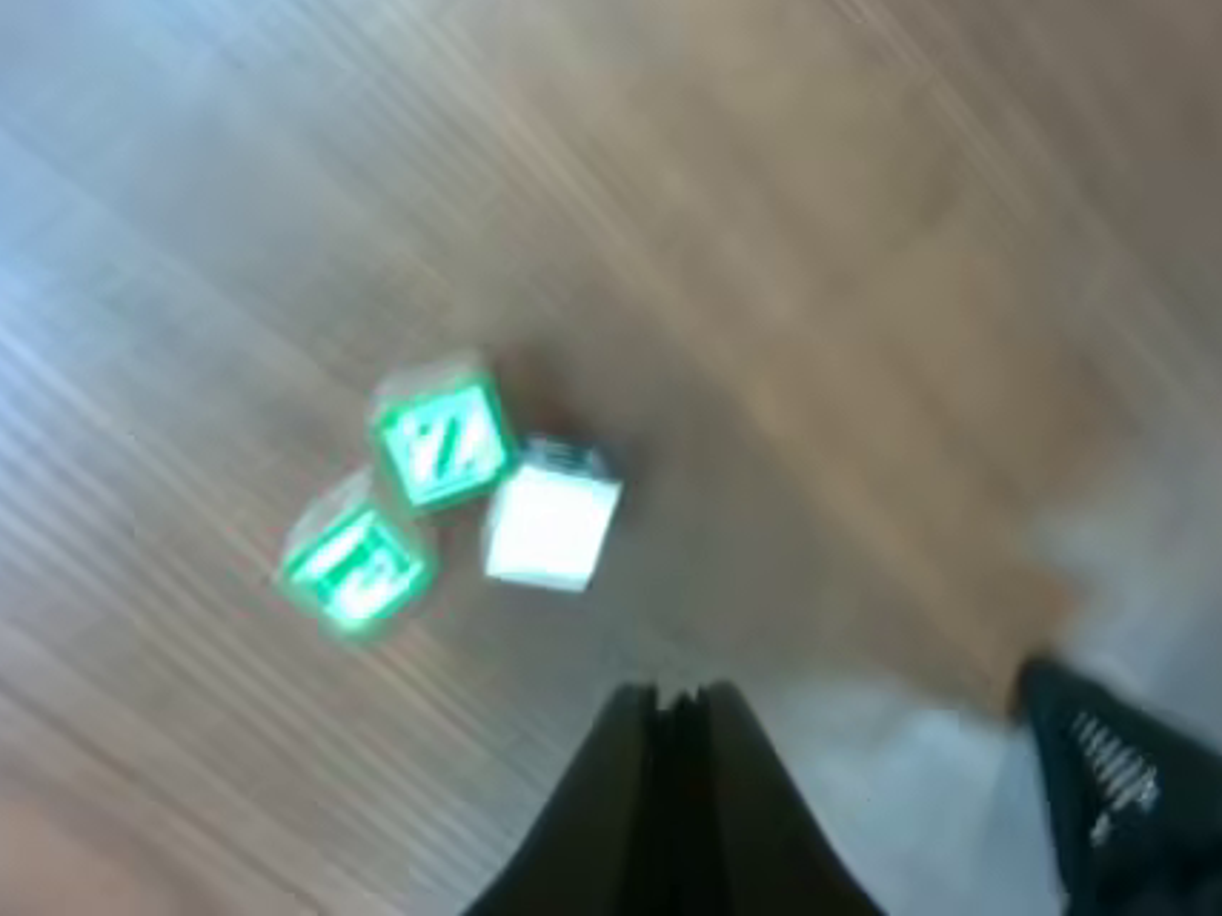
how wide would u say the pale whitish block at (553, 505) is 3.2cm
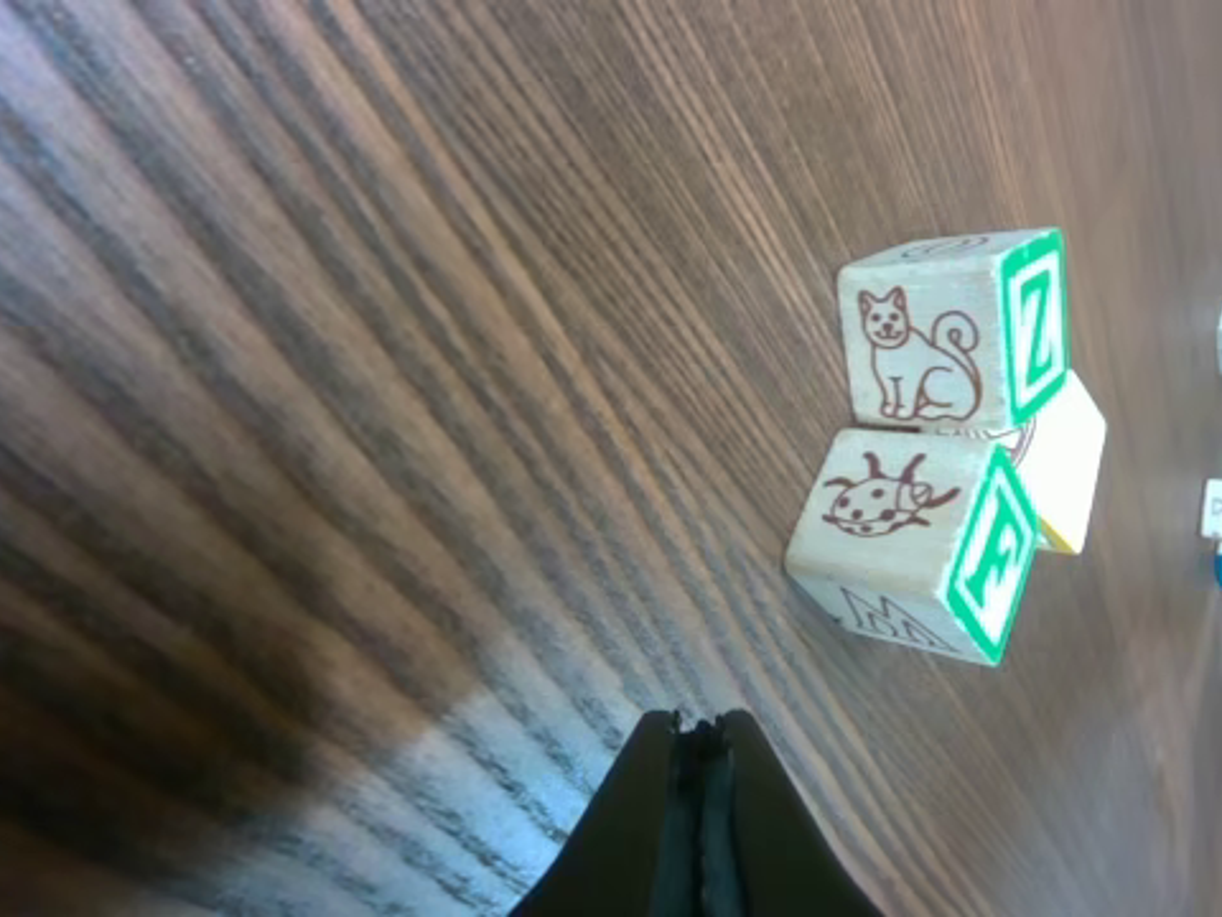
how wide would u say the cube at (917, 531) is 4.1cm
